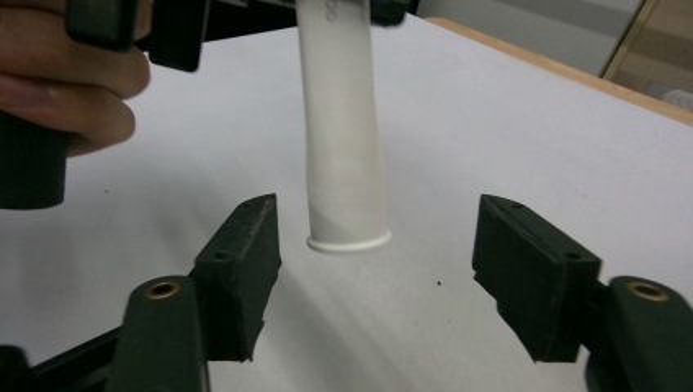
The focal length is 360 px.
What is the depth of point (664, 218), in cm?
22.5
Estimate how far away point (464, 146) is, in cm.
27.4
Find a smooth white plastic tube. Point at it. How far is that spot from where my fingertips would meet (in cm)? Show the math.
Where the fingertips would meet: at (374, 216), depth: about 11.2 cm
Smooth white plastic tube: at (347, 203), depth: about 10.3 cm
Forward = object depth - fingertip depth = 10.3 - 11.2 = -0.9 cm
Right of the fingertips: about -0.8 cm
Down from the fingertips: about -0.4 cm
Distance = sqrt(forward^2 + right^2 + down^2) = sqrt((-0.9)^2 + (-0.8)^2 + (-0.4)^2) = 1.3 cm
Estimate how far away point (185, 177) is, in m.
0.230
